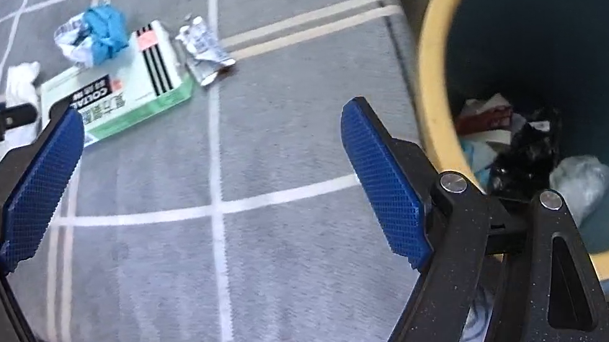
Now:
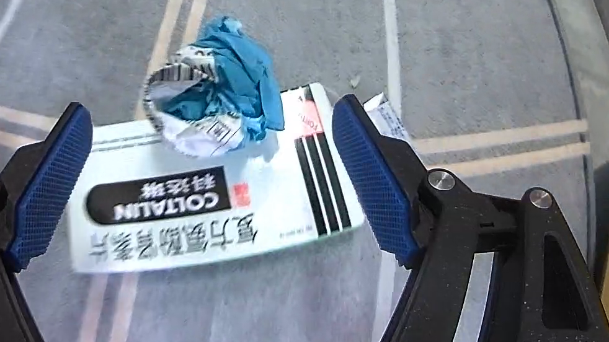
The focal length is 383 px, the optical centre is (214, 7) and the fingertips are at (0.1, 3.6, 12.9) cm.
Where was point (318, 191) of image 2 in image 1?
[154, 73]
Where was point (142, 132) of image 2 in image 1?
[73, 71]
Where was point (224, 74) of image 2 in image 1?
[89, 22]
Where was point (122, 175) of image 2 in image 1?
[64, 94]
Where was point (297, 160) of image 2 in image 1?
[143, 61]
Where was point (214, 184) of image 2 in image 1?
[104, 83]
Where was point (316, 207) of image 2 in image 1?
[154, 82]
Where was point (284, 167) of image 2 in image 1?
[137, 66]
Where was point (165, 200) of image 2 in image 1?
[83, 98]
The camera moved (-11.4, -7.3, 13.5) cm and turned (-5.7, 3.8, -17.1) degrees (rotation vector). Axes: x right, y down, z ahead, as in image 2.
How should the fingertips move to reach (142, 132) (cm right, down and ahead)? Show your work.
In image 1: (73, 71)
Lens distortion: small
Without the rotation = (73, 71) rotated by (5.7, -3.8, 17.1) degrees = (37, -15)
Disparity in y = -15 - 132 = -147 px
Pixels from centre = -15 - 7 = -22 px
Depth = (focal length × move down - pixels from centre × move ahead) / disparity = (383 × (-7.3) - (-22) × 13.5) / (-147) = (-2795.9 - (-297)) / (-147) = -2498.9 / (-147) = 17.0 cm
Right of the camera ≈ -3.4 cm
Down from the camera ≈ 5.9 cm
From the fingertips = (right, down, depth) - fingertips = (-3.4, 5.9, 17.0) - (0.1, 3.6, 12.9) = (-3.5, 2.3, 4.1) cm
Between the fingers? no
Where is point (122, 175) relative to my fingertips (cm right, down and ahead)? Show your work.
In image 1: (64, 94)
Lens distortion: significant, but it mostly cancels in the depth
Without the rotation = (64, 94) rotated by (5.7, -3.8, 17.1) degrees = (22, 5)
Disparity in y = 5 - 175 = -170 px
Pixels from centre = 5 - 7 = -2 px
Depth = (focal length × move down - pixels from centre × move ahead) / disparity = (383 × (-7.3) - (-2) × 13.5) / (-170) = (-2795.9 - (-27)) / (-170) = -2768.9 / (-170) = 16.3 cm
Right of the camera ≈ -4.3 cm
Down from the camera ≈ 7.8 cm
From the fingertips = (right, down, depth) - fingertips = (-4.3, 7.8, 16.3) - (0.1, 3.6, 12.9) = (-4.4, 4.2, 3.4) cm
Between the fingers? no
